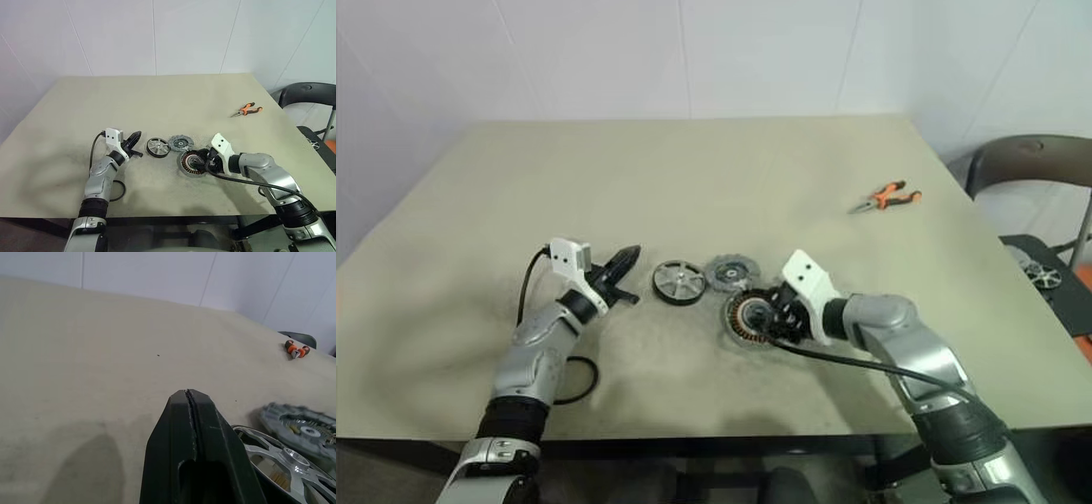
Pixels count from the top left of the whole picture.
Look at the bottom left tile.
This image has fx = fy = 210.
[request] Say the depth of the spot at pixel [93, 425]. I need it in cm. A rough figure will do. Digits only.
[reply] 14
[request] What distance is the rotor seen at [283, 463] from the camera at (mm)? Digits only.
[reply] 121
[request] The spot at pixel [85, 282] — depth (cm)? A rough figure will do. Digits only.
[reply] 50
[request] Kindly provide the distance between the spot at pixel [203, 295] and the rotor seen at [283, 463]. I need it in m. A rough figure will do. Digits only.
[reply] 0.68
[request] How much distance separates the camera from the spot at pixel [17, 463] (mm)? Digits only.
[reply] 107
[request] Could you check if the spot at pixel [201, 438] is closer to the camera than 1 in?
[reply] No
